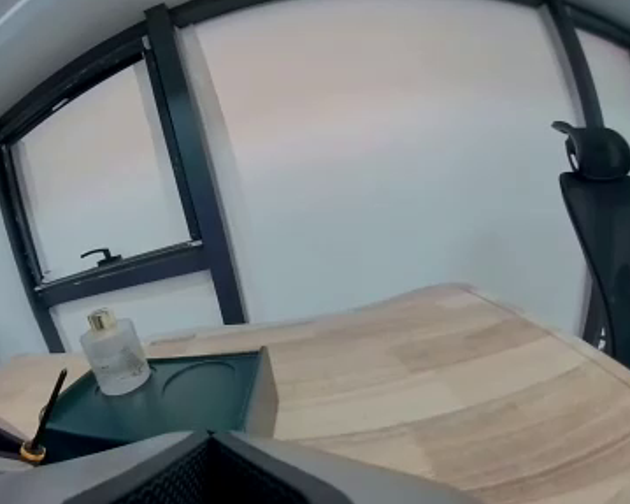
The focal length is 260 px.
<question>What is the depth value of the surface at <372, 259>? Roughly is fine. Reply in plain English.</question>
<answer>The camera is 93 centimetres from the surface at <372, 259>.</answer>
<question>How far is the surface at <446, 281> to the surface at <223, 79>? Roughly is fine. Reply in plain English.</question>
<answer>I get 101 centimetres.</answer>
<question>I'm trying to figure out if the surface at <37, 373> or the surface at <313, 246> is closer to the camera. Which? Reply in plain English.</question>
<answer>The surface at <37, 373>, I think.</answer>
<question>is the surface at <207, 97> closer than 140 centimetres to the camera
Answer yes or no.</question>
<answer>Yes.</answer>
